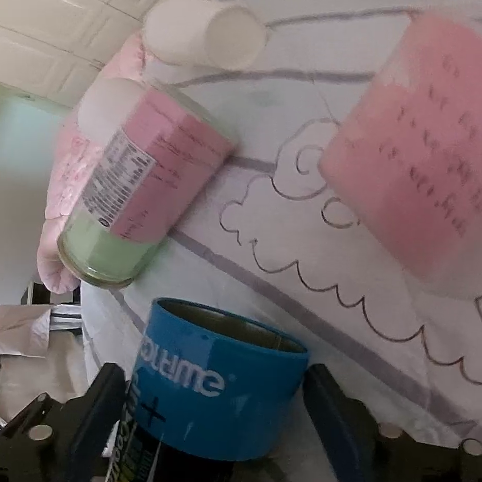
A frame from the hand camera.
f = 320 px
**Question:** What does the blue metal cup at 217,380 measure across? [mm]
**Answer:** Approx. 55 millimetres

**Question:** Camera-to-blue metal cup at 217,380 range? [mm]
**Answer:** Approx. 93 millimetres

